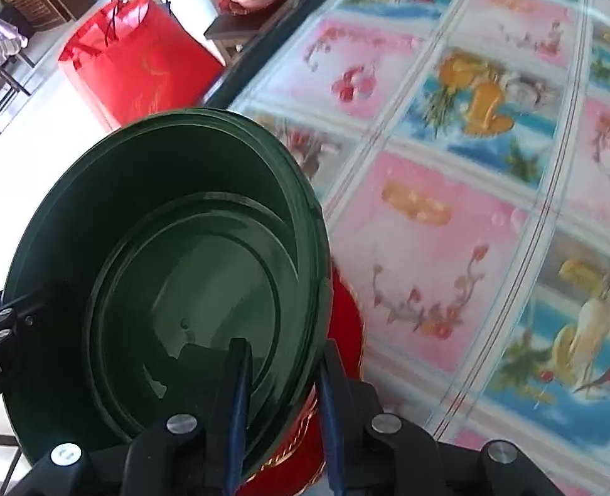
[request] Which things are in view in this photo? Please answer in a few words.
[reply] Green container, gripper, patterned tablecloth, bag, red item beneath the container
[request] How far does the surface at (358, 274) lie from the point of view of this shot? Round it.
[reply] 26 centimeters.
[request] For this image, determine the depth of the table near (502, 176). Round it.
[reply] 26 centimeters.
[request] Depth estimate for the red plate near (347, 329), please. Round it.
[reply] 20 centimeters.
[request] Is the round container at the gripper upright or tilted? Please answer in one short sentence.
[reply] The container is tilted, with its open top facing the camera.
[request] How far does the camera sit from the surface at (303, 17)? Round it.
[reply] 39 centimeters.
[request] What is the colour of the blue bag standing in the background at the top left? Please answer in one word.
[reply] Red
